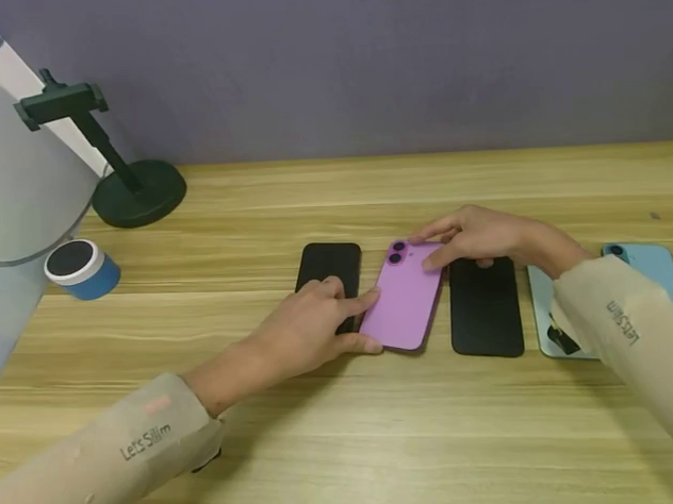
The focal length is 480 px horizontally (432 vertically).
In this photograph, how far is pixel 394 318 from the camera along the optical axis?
19.86 inches

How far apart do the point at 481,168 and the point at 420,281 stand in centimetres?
20.9

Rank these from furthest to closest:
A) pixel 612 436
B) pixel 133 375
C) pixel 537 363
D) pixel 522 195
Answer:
pixel 522 195 → pixel 133 375 → pixel 537 363 → pixel 612 436

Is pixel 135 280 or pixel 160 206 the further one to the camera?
pixel 160 206

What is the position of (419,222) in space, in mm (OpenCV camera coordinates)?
(103, -41, 589)

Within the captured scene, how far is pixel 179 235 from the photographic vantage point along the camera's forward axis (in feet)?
2.105

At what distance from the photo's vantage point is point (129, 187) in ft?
2.197

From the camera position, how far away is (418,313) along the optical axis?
19.74 inches

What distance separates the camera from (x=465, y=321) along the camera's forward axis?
509 mm

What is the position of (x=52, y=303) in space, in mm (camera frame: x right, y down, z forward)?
(-338, 67, 594)

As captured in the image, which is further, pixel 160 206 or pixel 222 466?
pixel 160 206

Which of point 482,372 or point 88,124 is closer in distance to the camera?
point 482,372

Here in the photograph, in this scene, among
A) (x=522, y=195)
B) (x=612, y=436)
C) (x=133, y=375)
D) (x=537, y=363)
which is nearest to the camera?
(x=612, y=436)

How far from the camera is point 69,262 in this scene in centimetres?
55.5

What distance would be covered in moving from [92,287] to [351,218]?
32.2 centimetres

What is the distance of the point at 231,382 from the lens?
39.6cm

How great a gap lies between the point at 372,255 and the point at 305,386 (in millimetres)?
181

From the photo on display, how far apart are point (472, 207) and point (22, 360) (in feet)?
1.732

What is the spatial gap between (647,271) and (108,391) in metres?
0.585

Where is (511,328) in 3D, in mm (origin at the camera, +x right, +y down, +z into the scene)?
(181, 88, 495)

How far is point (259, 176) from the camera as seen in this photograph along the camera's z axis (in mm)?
672

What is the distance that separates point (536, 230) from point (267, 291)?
0.986 feet

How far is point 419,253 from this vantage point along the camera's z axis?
55.1 cm
